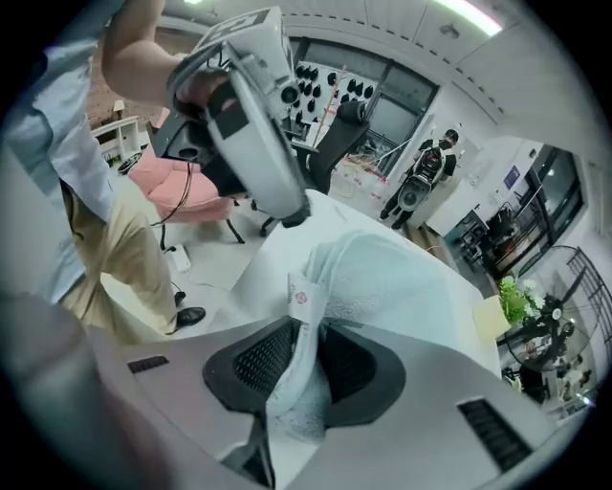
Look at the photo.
Q: The point at (403, 164) from the point at (412, 186), distance in meters? Roughly is fine. Answer in a sentence.
A: I get 0.7 metres.
Q: The point at (387, 224) from the point at (188, 240), distance in meters? Roughly is fine. Answer in a sentence.
A: I get 2.5 metres.
Q: The point at (427, 238) from the point at (258, 210), distance in meters? Roughly is fine. Answer in a sentence.
A: I get 2.5 metres.
Q: What's the distance from my viewpoint to the point at (427, 238) in meters? Roughly is fine. Answer in a sentence.
A: Its depth is about 2.0 metres.
